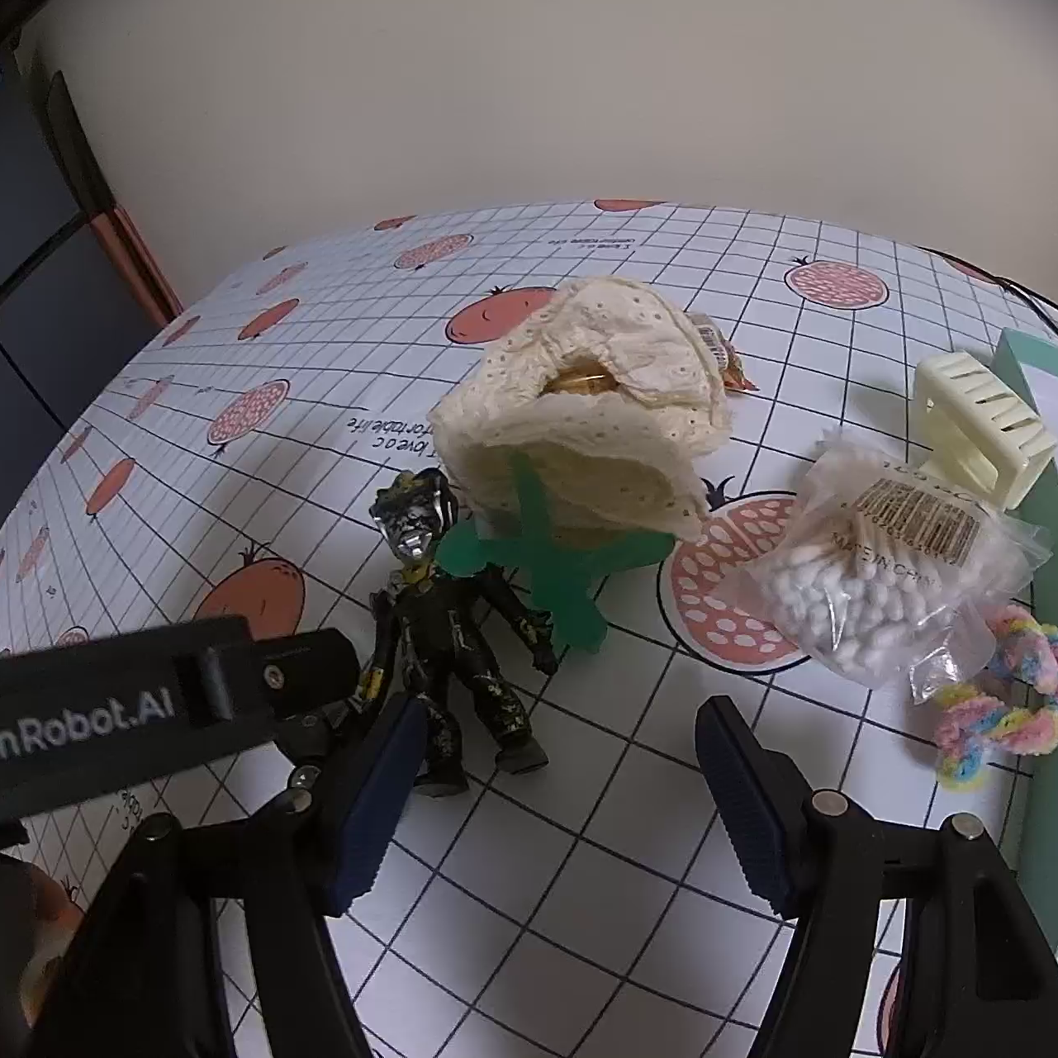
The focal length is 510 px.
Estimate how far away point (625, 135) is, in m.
0.347
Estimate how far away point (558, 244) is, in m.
0.317
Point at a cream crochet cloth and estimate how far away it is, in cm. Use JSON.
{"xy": [613, 459], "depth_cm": 12.4}
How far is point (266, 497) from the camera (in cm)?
22.2
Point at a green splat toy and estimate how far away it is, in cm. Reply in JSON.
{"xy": [557, 575], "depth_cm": 13.7}
